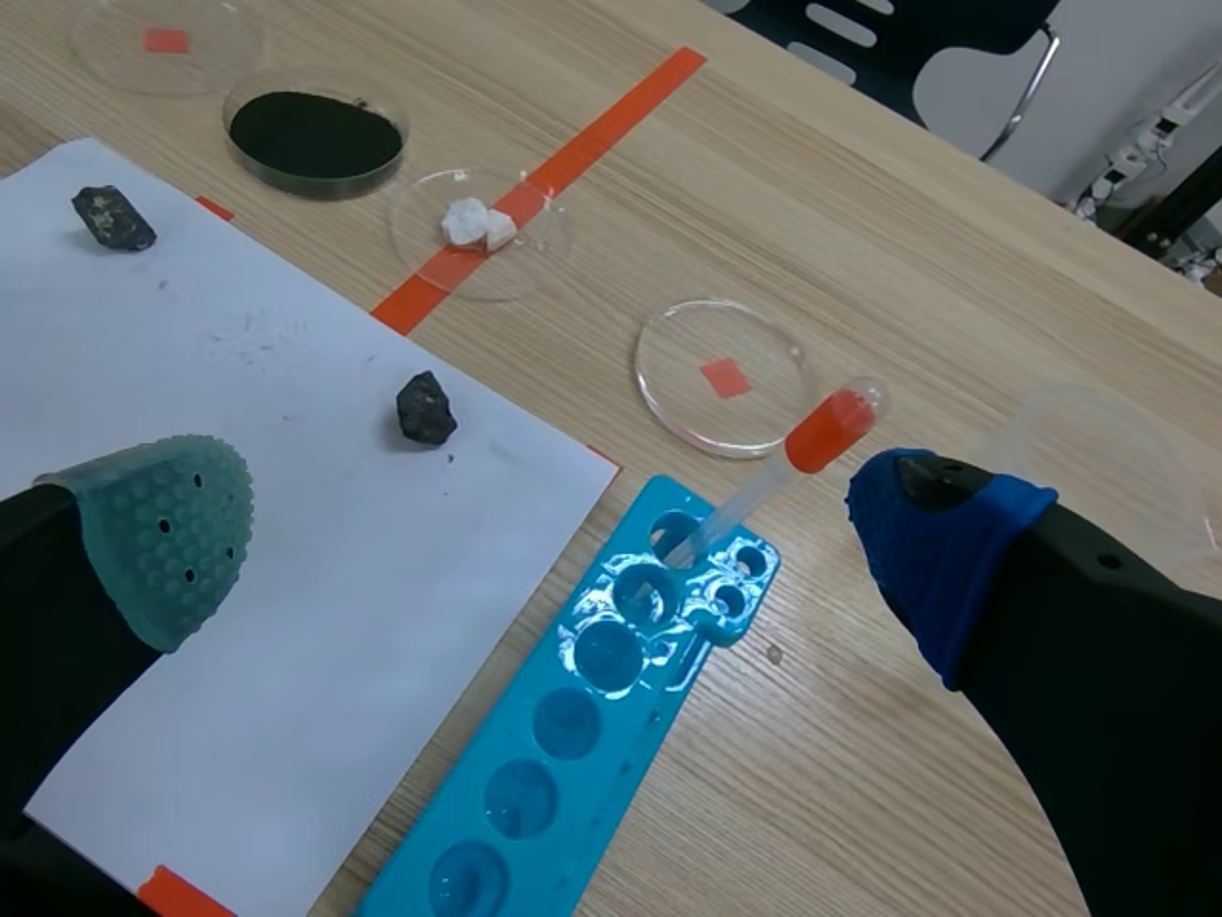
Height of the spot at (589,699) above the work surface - 7.0 cm
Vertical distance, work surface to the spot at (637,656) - 7.0 cm
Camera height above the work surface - 27.4 cm
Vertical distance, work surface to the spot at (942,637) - 19.2 cm
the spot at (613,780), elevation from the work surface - 6.0 cm
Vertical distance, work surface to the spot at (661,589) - 6.9 cm
